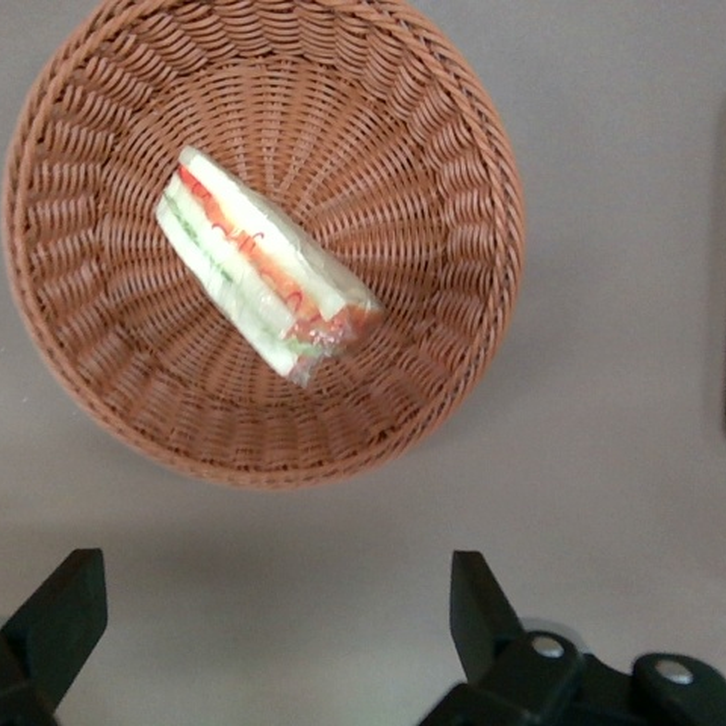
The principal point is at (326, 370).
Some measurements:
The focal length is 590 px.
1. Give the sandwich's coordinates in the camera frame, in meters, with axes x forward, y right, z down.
0.280, -0.031, -0.040
